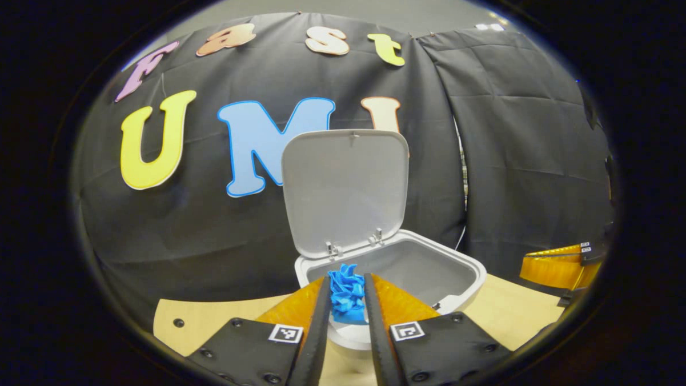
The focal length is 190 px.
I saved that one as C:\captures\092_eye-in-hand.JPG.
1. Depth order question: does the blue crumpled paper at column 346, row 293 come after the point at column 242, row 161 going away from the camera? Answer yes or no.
No.
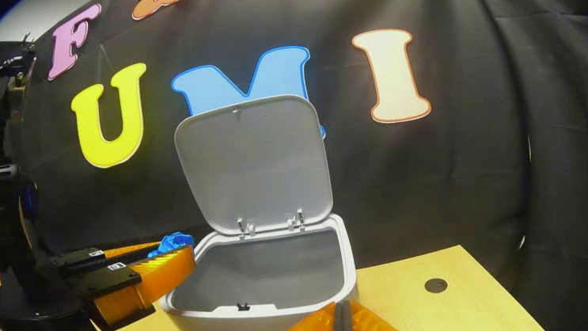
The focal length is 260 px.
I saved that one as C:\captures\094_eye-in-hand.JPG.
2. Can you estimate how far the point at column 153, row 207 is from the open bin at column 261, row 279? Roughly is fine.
I get 46 cm.
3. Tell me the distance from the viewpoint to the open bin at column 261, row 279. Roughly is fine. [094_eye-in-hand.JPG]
Its depth is about 38 cm.
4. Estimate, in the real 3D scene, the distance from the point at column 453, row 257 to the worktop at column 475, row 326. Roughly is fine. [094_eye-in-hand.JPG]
~29 cm
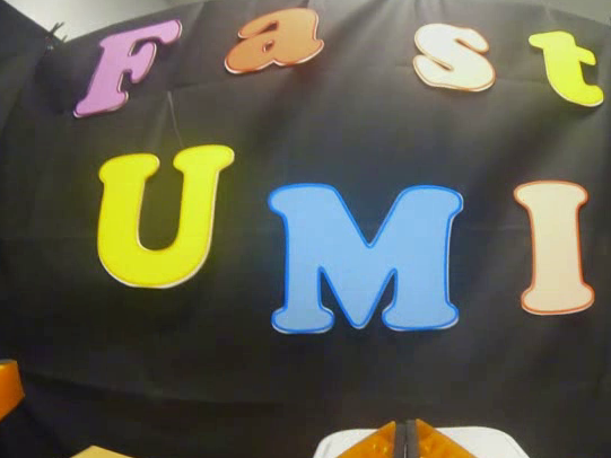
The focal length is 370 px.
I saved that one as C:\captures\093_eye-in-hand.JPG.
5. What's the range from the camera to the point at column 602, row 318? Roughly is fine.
The camera is 53 cm from the point at column 602, row 318.
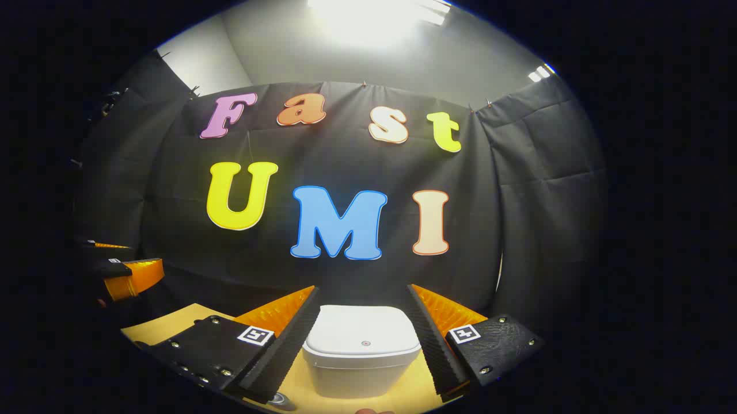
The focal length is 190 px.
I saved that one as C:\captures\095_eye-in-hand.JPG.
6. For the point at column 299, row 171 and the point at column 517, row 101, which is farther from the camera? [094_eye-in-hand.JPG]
I'd go with the point at column 517, row 101.
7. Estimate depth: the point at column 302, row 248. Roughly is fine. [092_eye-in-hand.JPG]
It's about 26 cm away.
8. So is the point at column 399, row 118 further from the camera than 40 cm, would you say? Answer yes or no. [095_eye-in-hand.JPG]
Yes.
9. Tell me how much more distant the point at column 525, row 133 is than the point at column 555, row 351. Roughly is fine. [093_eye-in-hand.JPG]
By about 9 cm.
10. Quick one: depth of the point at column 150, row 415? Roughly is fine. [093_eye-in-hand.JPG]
I'd say 63 cm.
